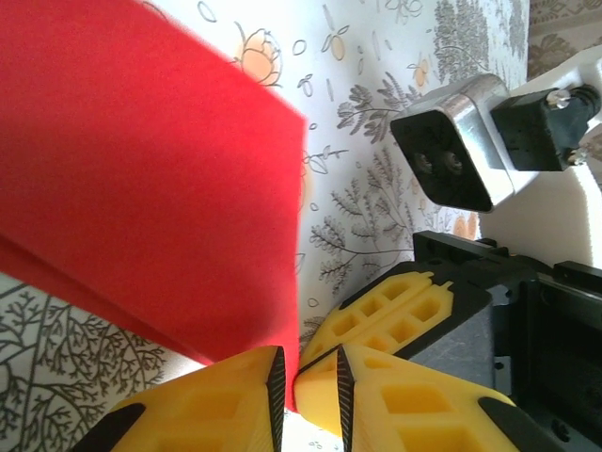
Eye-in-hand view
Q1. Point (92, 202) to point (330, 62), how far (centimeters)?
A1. 10.5

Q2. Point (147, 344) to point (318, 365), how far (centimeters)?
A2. 6.0

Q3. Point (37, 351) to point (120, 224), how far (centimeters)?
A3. 2.9

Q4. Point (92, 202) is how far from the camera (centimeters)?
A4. 7.7

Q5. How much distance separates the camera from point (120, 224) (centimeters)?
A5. 8.2

